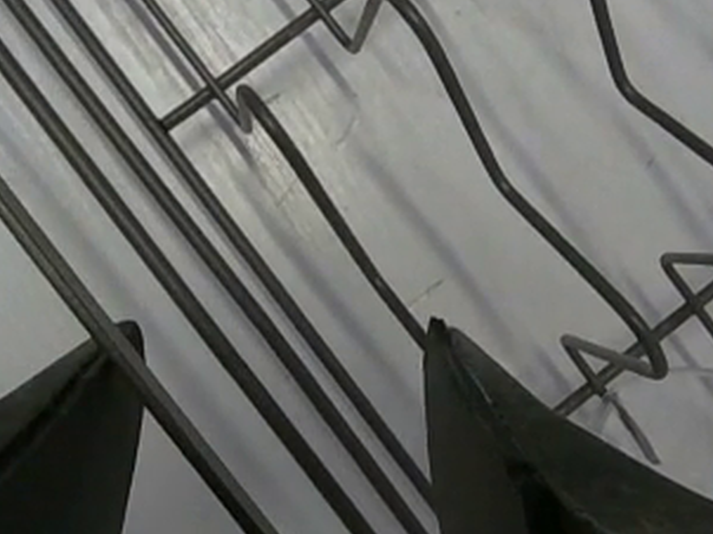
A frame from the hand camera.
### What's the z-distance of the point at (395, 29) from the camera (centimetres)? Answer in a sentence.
The point at (395, 29) appears at a camera distance of 23.8 centimetres.

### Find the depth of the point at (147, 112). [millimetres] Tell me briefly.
The point at (147, 112) is at a depth of 232 millimetres.

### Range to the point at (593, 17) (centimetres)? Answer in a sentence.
The point at (593, 17) has a depth from the camera of 24.3 centimetres.

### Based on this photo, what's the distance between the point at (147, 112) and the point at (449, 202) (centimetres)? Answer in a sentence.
The vector from the point at (147, 112) to the point at (449, 202) has a length of 8.1 centimetres.

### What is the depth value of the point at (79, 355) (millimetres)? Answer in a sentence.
Measured from the camera, the point at (79, 355) is 122 millimetres away.

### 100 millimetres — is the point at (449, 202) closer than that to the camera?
no

